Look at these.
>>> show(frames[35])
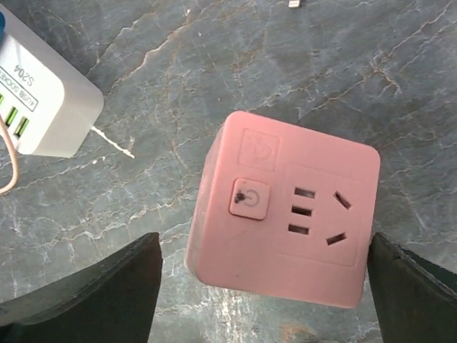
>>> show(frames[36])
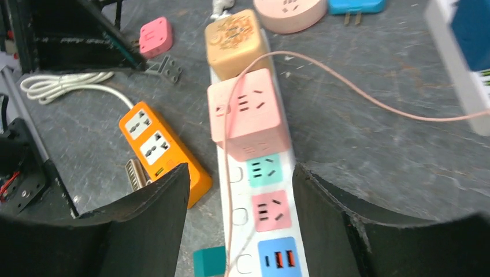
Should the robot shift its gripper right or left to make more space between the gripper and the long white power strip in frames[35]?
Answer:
right
